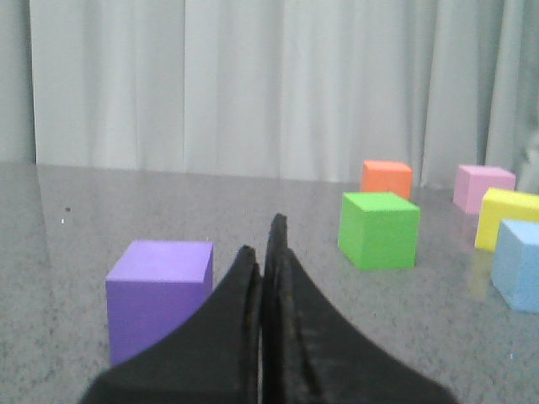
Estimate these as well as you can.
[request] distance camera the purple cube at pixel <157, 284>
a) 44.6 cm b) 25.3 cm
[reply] b
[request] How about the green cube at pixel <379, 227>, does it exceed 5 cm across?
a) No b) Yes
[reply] b
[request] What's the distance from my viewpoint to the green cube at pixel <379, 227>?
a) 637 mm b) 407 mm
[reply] b
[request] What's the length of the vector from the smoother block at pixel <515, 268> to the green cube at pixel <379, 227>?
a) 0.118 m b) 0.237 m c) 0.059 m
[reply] a
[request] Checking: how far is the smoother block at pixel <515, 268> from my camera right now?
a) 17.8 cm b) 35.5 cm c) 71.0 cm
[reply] b
